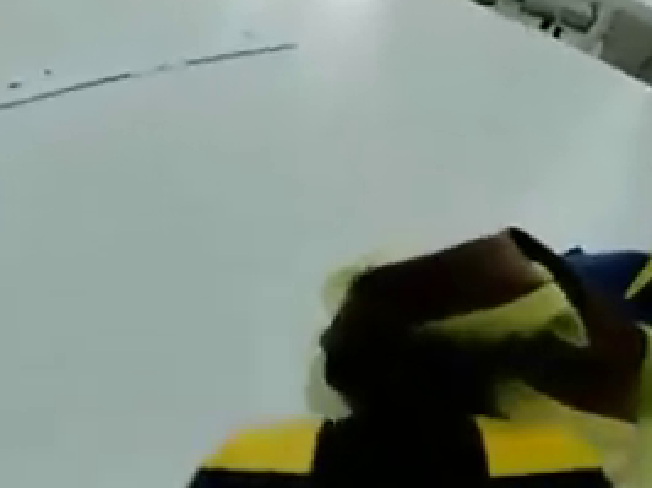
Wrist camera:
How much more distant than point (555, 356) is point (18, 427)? 40 millimeters
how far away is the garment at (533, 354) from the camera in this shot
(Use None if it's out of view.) 126 millimeters
